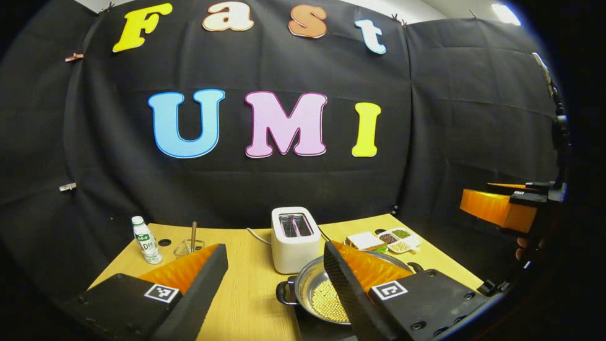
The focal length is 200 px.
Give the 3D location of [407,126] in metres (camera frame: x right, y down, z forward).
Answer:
(0.642, -0.281, 1.052)

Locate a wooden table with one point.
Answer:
(248, 312)

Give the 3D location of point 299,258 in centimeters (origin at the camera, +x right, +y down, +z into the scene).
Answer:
(-0.2, 28.2, 51.0)

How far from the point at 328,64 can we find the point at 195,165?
804mm

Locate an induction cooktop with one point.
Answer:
(325, 337)

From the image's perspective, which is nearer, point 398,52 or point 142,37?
point 142,37

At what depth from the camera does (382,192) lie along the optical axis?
1104 millimetres

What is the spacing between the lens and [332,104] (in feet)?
2.845

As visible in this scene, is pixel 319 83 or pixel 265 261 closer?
pixel 265 261

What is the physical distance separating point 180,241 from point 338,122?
2.958 ft

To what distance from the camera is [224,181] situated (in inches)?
31.64

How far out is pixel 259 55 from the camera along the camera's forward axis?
2.306 ft

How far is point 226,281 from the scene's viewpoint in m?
0.468

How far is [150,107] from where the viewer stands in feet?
1.998

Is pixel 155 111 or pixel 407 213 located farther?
pixel 407 213

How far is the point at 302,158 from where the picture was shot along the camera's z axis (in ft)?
2.910

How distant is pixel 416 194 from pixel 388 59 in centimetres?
94.7

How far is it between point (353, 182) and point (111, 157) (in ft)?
3.948

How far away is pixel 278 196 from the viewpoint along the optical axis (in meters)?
0.900
